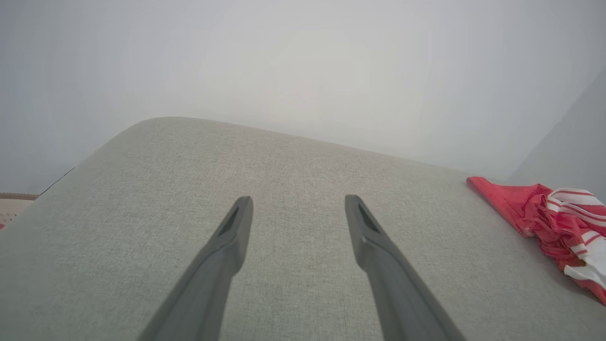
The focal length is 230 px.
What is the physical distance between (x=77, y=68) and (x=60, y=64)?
3.7cm

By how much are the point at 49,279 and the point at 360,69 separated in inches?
22.95

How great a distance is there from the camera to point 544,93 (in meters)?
0.585

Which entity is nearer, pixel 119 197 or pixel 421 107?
pixel 119 197

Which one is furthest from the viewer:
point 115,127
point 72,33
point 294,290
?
point 115,127

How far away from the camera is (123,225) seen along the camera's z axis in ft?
0.767

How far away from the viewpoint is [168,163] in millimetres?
316

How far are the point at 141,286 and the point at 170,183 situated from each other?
0.125 m

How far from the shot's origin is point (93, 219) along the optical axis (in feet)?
0.765

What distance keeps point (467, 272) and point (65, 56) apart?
0.825m

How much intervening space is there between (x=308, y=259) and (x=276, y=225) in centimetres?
5.1

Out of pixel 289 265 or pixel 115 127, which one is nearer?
pixel 289 265

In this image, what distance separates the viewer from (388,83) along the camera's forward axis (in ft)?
1.803

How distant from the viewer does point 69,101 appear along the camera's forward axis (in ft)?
1.781

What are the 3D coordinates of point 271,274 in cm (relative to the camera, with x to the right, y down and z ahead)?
(-2.8, 10.5, 21.9)

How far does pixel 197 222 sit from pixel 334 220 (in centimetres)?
15.3

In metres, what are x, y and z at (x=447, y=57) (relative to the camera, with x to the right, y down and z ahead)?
(0.334, -0.243, 0.520)

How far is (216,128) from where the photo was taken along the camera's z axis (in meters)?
0.411

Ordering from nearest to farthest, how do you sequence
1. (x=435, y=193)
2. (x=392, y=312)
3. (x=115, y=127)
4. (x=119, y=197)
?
1. (x=392, y=312)
2. (x=119, y=197)
3. (x=435, y=193)
4. (x=115, y=127)

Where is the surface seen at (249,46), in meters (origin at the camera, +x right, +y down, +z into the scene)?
(-0.110, -0.248, 0.486)

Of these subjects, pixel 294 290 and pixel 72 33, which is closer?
pixel 294 290

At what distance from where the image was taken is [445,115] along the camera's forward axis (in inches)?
24.06

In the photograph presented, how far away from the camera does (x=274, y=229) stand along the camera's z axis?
0.834ft
